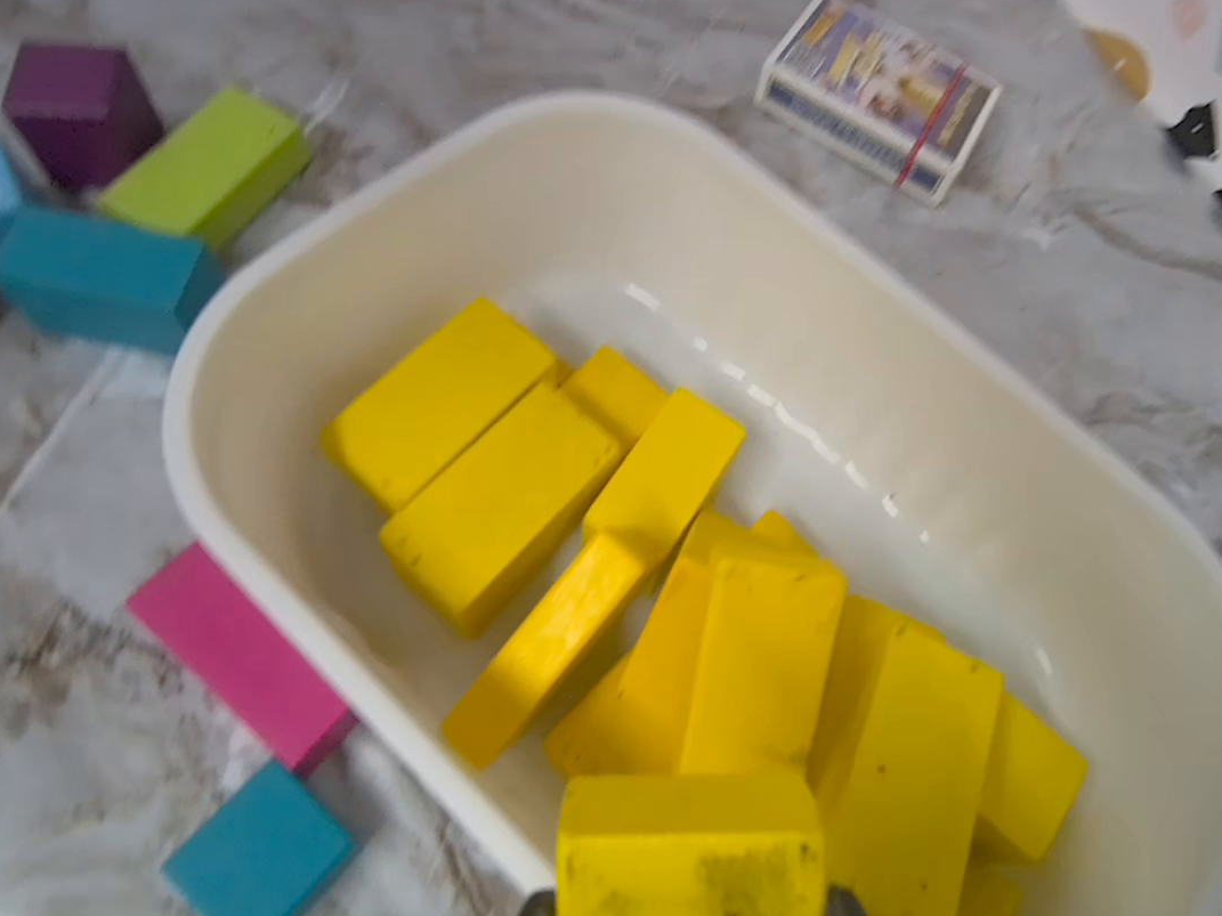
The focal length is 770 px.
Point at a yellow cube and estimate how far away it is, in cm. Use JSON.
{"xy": [492, 516], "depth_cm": 19.3}
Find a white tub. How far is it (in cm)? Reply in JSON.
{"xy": [590, 211], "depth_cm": 23.7}
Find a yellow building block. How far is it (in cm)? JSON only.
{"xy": [689, 858], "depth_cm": 8.1}
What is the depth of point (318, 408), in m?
0.20
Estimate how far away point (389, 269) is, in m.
0.20
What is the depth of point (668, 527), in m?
0.20
